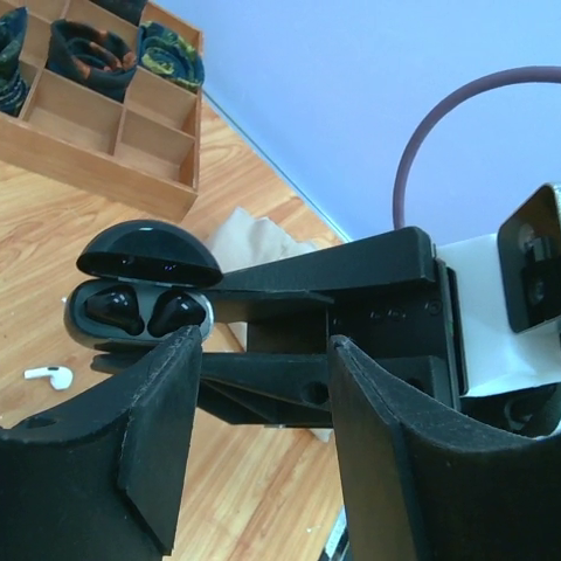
The lateral correction needed for the black earbud at x=177, y=310 is to the left.
The side offset from the fingertips to the black charging case at x=147, y=256 works out to 3.5 cm to the left.
Ignoring sideways offset, the black charging case at x=147, y=256 is ahead of the fingertips along the tool axis by 1.4 cm.
